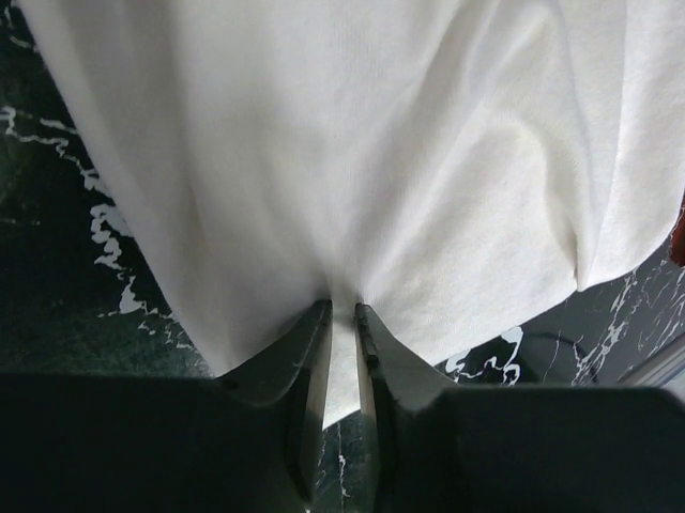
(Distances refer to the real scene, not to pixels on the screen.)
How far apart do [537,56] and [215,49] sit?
0.359 feet

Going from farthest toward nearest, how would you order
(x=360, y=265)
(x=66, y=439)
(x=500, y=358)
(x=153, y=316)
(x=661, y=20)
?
(x=500, y=358)
(x=661, y=20)
(x=360, y=265)
(x=153, y=316)
(x=66, y=439)

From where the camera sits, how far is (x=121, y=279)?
4.38 inches

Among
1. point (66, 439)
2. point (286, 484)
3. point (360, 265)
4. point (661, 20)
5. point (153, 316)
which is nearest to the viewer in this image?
point (66, 439)

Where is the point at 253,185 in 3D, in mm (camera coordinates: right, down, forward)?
(-25, -21, 115)

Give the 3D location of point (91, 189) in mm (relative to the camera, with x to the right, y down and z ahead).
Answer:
(-60, -17, 98)

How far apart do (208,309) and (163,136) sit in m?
0.052

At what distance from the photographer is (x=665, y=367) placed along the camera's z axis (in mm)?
526

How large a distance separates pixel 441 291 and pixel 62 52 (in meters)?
0.138

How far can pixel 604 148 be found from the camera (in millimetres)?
180

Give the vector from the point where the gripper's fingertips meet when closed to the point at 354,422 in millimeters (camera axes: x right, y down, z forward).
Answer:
(7, 60, 55)

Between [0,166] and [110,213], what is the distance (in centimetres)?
2.3

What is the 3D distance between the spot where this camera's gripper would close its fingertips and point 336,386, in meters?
0.035

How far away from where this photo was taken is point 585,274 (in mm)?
209

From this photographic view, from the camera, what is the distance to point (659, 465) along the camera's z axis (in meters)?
0.030

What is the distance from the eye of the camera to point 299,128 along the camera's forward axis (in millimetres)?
117

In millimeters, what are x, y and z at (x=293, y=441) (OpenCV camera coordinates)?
(-10, 35, 81)

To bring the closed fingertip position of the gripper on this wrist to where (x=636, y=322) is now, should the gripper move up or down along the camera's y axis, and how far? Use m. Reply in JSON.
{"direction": "down", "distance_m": 0.036}

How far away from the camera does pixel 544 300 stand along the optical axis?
206mm

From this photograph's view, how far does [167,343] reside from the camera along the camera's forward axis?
0.128m

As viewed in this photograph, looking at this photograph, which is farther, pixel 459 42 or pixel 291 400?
pixel 459 42

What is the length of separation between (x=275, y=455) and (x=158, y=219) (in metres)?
0.072

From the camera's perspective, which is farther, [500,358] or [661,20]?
[500,358]

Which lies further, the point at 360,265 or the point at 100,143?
the point at 360,265

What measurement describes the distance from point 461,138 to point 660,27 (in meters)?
0.108

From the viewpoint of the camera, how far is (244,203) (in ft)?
0.380

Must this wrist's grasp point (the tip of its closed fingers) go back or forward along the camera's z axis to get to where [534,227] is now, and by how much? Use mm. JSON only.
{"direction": "forward", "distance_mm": 31}
